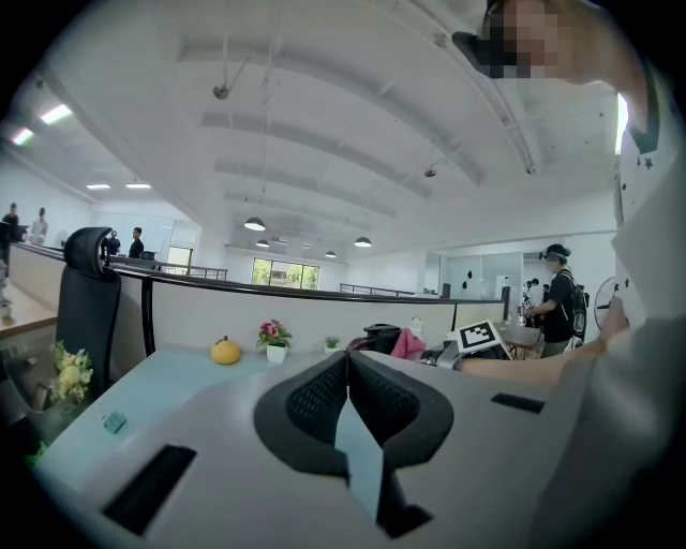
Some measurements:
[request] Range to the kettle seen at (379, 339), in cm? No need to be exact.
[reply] 35 cm
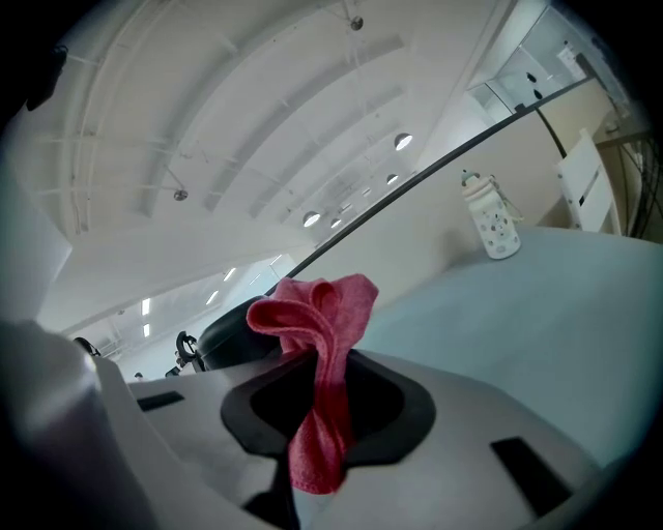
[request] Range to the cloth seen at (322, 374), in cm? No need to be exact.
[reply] 9 cm
